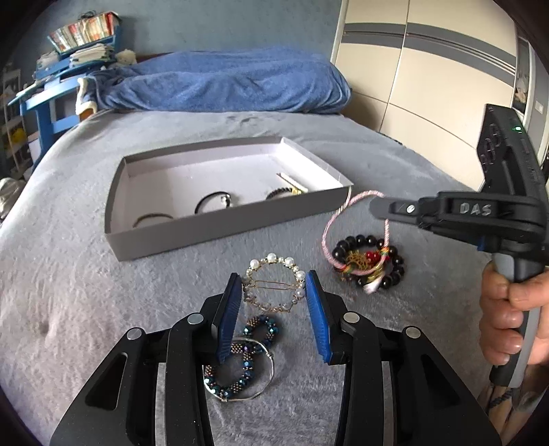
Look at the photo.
**What's the spatial distance between the surface at (263, 92) and the surface at (223, 355)? (in inches) A rough figure will do. Just the number.**
41

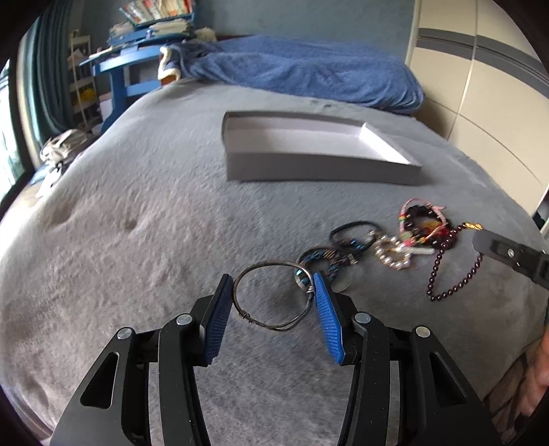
**What's the spatial distance between the surface at (314, 208) and the surface at (123, 231)? (in inches) A rough figure will do. Just the number.**
8

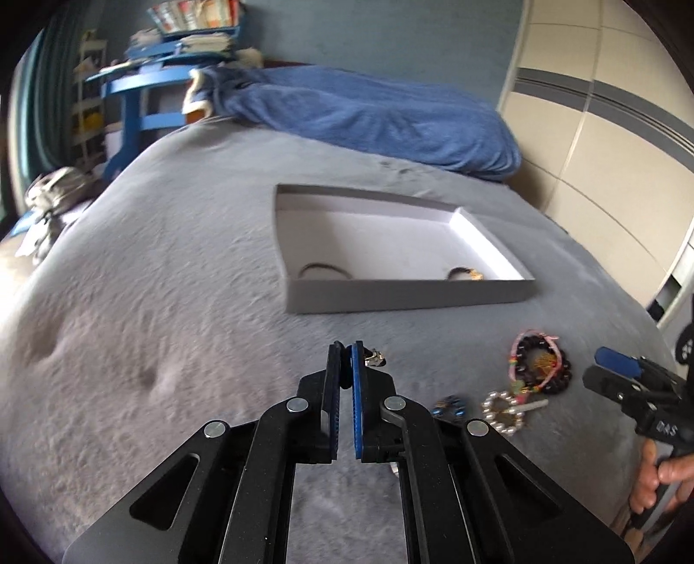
**What's the spatial distance between the surface at (319, 250) and the surface at (248, 211)? (in inches) A rough figure will do. Just the number.**
5

